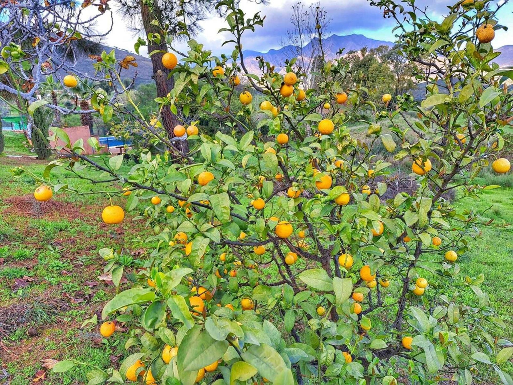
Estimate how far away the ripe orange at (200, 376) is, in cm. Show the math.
Edges: (202, 368), (198, 382)
True size ≈ 3.5 cm
Size in pixels = √((202 − 198)² + (382 − 368)²) = 15 px
Focal length ≈ 310 px
Distance = focal length × true size / size in pixels = 310 × 3.5 / 15 = 72.3 cm
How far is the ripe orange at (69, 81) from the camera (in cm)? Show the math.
Edges: (62, 81), (77, 81)
True size ≈ 5.7 cm
Size in pixels = 77 − 62 = 15 px
Distance = focal length × true size / size in pixels = 310 × 5.7 / 15 = 117.8 cm
